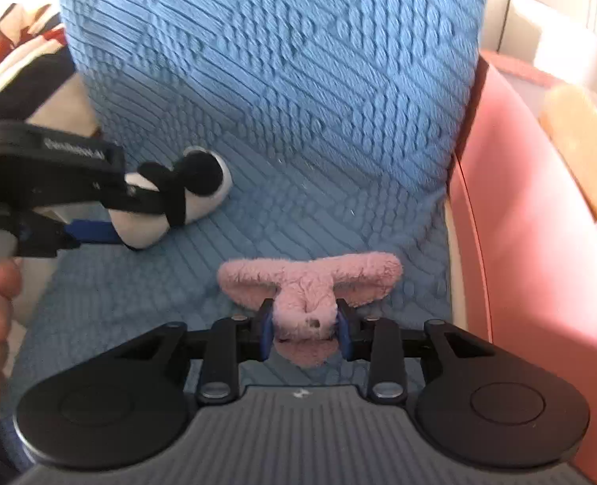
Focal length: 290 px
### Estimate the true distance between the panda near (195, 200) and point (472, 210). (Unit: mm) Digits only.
200

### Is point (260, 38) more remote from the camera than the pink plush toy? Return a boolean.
True

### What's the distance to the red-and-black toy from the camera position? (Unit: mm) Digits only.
Not visible

